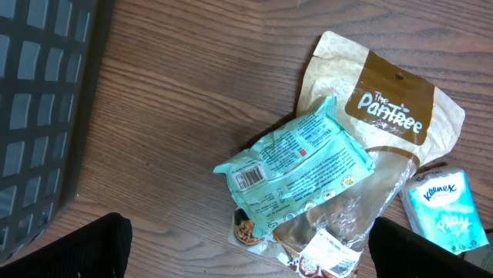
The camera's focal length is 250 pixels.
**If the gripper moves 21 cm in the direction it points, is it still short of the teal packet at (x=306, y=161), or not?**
no

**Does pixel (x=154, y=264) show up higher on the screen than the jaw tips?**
No.

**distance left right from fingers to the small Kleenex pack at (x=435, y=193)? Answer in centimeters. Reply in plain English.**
The side-to-side move that centers the gripper on the small Kleenex pack at (x=435, y=193) is 17 cm right.

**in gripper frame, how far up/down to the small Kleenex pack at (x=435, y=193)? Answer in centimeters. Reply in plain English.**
In the gripper's frame, the vertical correction needed to align with the small Kleenex pack at (x=435, y=193) is 7 cm down.

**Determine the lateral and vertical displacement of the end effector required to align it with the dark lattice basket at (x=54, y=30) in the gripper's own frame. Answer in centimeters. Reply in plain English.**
To center the dark lattice basket at (x=54, y=30) on the tool axis, the gripper moves 14 cm left and 6 cm up.

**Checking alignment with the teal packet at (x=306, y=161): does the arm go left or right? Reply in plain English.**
Horizontally, the teal packet at (x=306, y=161) is offset from the gripper to the right.

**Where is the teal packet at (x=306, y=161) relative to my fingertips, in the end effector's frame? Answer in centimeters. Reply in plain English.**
In the tool frame, the offset from the fingertips to the teal packet at (x=306, y=161) is 5 cm right, 4 cm down and 11 cm forward.

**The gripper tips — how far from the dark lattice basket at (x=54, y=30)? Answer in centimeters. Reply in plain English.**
The straight-line distance between the gripper tips and the dark lattice basket at (x=54, y=30) is 20 cm.

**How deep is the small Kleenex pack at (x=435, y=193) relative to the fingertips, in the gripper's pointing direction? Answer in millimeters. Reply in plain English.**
The small Kleenex pack at (x=435, y=193) lies ahead of the gripper tips, along the gripper axis, by 107 mm.

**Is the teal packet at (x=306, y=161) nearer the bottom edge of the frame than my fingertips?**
No.

